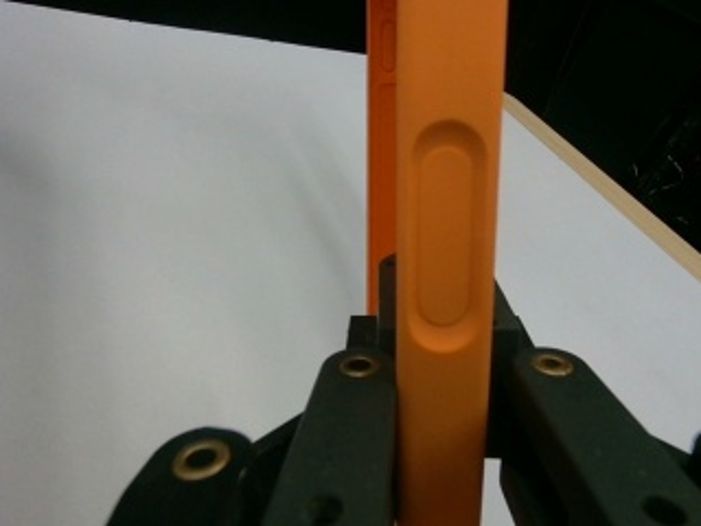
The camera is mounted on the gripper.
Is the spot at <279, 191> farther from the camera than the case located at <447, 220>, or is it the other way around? spot at <279, 191>
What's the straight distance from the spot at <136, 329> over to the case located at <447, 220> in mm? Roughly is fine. 184
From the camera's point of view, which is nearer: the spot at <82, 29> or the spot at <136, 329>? spot at <136, 329>
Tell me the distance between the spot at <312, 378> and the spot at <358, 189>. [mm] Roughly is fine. 158
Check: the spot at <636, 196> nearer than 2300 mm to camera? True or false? True.
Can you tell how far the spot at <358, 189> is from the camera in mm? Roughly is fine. 330
